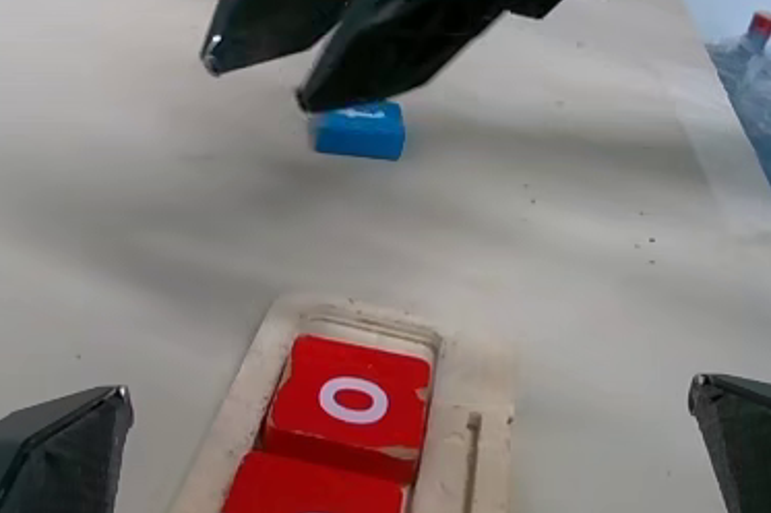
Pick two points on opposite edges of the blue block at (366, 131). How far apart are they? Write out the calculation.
True size ≈ 3.2 cm
Endpoints: (309, 131), (404, 131)
Apparent size = 404 - 309 = 95 px
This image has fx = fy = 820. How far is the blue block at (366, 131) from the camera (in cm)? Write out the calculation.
Depth = focal length * true size / apparent size = 820 * 3.2 / 95 = 27.6 cm
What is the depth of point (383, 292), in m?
0.220
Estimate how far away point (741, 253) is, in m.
0.271
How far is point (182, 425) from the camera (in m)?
0.172
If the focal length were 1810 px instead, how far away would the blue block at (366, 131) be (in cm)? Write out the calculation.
Depth = focal length * true size / apparent size = 1810 * 3.2 / 95 = 61.0 cm
